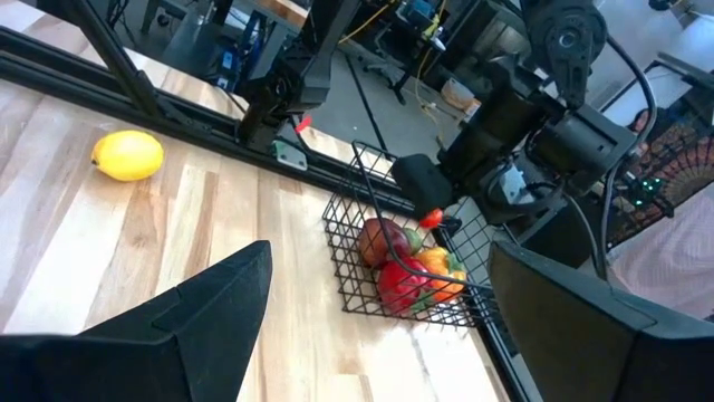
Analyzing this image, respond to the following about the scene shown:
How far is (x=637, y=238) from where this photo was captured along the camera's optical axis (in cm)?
402.2

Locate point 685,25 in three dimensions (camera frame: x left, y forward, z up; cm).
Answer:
(-377.7, 414.0, 199.4)

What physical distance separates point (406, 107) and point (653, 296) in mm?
3297

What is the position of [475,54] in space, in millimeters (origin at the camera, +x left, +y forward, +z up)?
(-1529, 4624, 1852)

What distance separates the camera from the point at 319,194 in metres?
0.58

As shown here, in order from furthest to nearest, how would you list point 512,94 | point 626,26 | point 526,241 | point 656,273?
point 626,26 > point 656,273 > point 526,241 > point 512,94

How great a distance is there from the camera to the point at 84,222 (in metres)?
0.33

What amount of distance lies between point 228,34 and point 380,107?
188.7 cm

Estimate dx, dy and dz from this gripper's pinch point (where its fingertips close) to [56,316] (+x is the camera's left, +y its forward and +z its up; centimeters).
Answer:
(23.3, 15.9, -6.9)

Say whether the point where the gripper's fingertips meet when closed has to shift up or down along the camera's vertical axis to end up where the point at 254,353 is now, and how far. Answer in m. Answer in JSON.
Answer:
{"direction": "down", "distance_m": 0.123}

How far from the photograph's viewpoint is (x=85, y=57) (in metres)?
0.49

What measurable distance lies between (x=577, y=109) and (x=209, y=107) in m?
0.50

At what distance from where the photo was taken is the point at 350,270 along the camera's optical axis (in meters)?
0.49

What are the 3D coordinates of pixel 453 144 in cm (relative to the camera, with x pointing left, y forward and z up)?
(-10.9, 40.8, 6.1)

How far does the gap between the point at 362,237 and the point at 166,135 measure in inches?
11.55

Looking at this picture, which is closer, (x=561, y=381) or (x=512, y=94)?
(x=561, y=381)

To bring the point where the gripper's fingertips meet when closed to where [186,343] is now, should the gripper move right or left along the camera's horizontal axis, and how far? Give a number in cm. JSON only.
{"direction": "left", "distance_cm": 3.9}

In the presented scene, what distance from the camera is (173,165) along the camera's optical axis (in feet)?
1.46

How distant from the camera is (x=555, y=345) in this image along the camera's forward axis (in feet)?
0.26

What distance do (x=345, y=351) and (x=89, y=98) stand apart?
416mm

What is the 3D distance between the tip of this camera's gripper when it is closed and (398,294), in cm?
35.0

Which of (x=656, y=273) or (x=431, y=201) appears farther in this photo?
(x=656, y=273)

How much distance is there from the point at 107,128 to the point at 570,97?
0.49 metres

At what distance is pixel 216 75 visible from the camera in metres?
1.88

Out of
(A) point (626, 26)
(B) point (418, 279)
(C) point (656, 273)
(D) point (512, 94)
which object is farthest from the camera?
(A) point (626, 26)

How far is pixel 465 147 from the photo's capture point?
1.284 ft

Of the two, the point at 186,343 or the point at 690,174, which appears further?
the point at 690,174
